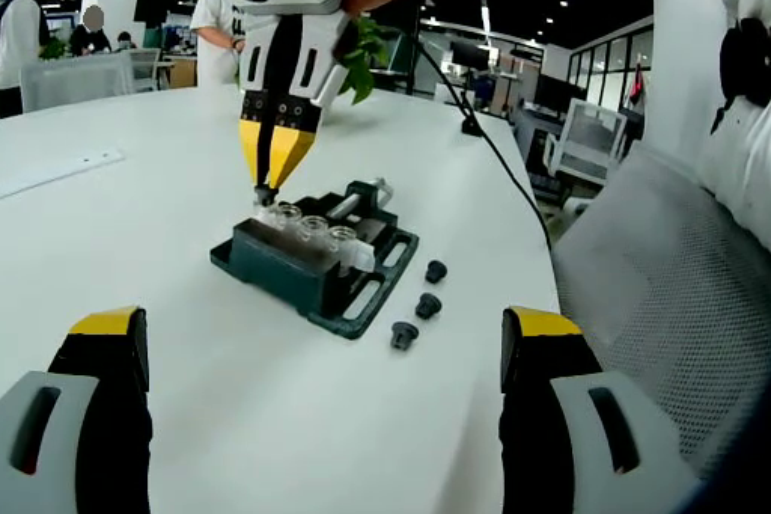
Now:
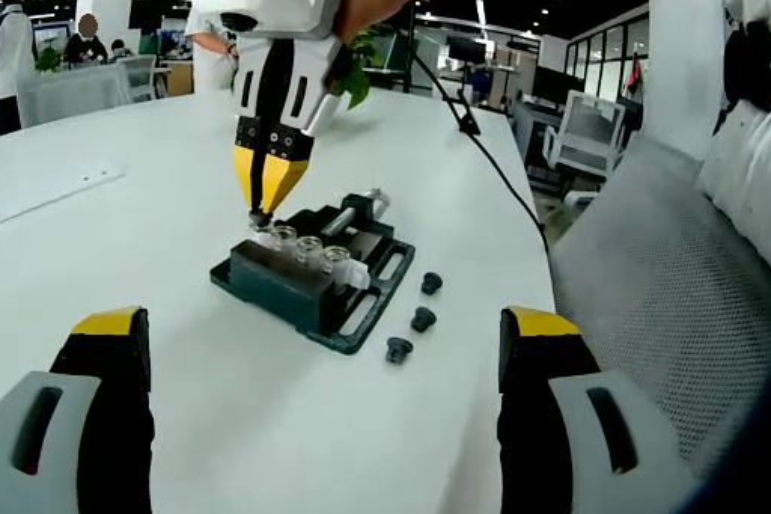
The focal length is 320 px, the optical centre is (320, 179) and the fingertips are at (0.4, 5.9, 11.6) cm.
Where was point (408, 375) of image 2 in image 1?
[412, 361]
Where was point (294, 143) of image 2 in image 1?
[303, 113]
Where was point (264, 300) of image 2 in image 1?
[265, 281]
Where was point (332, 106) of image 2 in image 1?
[340, 79]
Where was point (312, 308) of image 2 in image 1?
[316, 287]
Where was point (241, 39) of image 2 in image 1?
[250, 19]
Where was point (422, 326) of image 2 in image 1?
[427, 312]
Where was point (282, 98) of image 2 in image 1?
[290, 71]
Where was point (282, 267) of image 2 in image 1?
[286, 245]
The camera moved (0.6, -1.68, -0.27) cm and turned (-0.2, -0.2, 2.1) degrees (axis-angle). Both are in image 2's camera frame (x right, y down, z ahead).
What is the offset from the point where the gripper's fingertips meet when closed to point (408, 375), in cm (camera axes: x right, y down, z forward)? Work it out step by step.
In image 1: (412, 361)
Lens distortion: too large to triangulate
Depth by eye: about 18.1 cm
Right of the camera: about 6.0 cm
Down from the camera: about 13.3 cm
From the fingertips = (right, down, depth) - fingertips = (6.0, 13.3, 18.1) - (0.4, 5.9, 11.6) = (5.6, 7.4, 6.5) cm
Would the fingertips close on that exact spot? no
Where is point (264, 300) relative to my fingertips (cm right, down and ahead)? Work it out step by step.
In image 1: (265, 281)
Lens distortion: too large to triangulate
Depth by eye: about 22.3 cm
Right of the camera: about -4.2 cm
Down from the camera: about 9.0 cm
From the fingertips = (right, down, depth) - fingertips = (-4.2, 9.0, 22.3) - (0.4, 5.9, 11.6) = (-4.6, 3.1, 10.7) cm
Would the fingertips close on that exact spot? no
